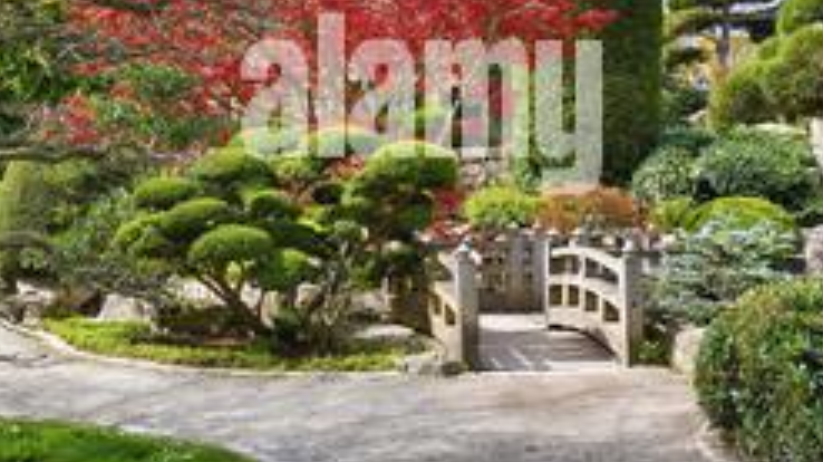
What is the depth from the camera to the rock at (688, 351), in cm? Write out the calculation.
Opposite edges: (693, 325), (680, 374)
Physical size across the line of sight: about 34.3 cm
Apparent size = sqrt((693 - 680)^2 + (374 - 325)^2) = 51 px
Focal length: about 1070 px
Distance = focal length * physical size / apparent size = 1070 * 34.3 / 51 = 719.6 cm
